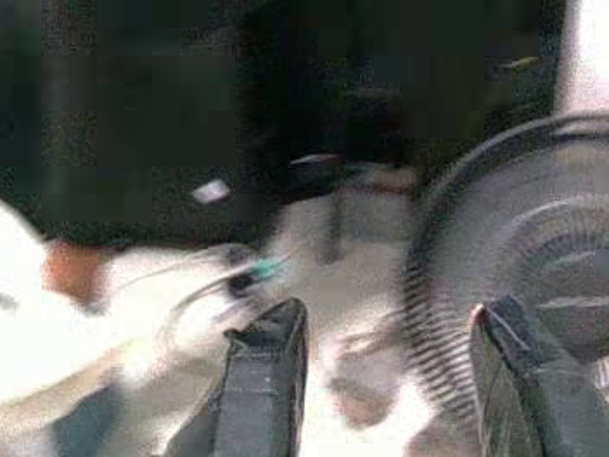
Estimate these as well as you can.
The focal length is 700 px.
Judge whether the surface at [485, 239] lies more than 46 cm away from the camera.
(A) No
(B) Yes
(B) Yes
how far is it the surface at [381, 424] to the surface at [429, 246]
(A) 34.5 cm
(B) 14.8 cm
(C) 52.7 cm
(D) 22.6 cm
(C) 52.7 cm
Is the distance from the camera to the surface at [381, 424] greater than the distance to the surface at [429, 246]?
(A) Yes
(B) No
(A) Yes
